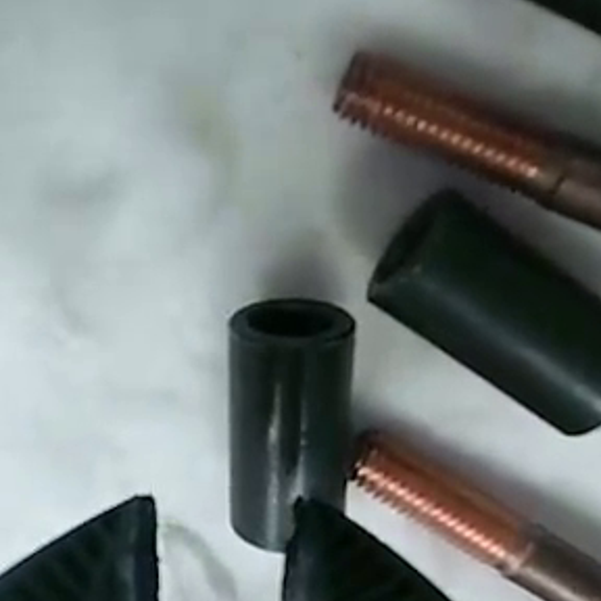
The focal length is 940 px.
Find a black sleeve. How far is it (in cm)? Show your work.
Pixel: (291, 420)
Endpoints: (228, 425), (349, 425)
Size in pixels = 349 − 228 = 121 px
Actual size ≈ 1.7 cm
Depth = focal length × actual size ÷ size in pixels = 940 × 1.7 ÷ 121 = 13.2 cm
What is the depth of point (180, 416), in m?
0.148
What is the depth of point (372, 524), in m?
0.156
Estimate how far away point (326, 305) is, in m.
0.133
